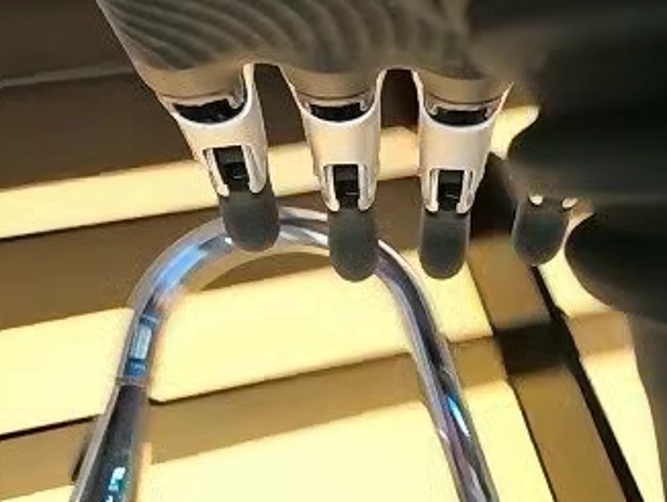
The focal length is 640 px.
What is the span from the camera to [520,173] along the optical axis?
77mm

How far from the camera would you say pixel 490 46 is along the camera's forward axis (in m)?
0.071

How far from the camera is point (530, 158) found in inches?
2.91

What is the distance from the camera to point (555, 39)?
0.212ft

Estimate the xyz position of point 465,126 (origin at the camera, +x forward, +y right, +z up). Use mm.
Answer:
(158, 31, 28)

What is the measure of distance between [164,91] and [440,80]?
0.055m

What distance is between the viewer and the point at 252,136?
0.151 metres

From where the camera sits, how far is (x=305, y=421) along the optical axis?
59.1 centimetres

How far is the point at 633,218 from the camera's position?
0.231ft

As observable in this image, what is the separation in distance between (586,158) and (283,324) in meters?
0.587

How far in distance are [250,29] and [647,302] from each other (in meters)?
0.060

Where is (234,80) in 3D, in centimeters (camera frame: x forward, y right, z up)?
(11.8, -1.6, 2.8)

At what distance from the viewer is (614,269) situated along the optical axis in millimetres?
73

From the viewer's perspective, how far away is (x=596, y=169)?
0.224 ft

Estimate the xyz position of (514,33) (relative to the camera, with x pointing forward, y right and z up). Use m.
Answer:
(0.067, 0.018, 0.021)

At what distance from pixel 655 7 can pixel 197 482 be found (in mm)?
569

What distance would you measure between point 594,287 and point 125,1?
70 millimetres
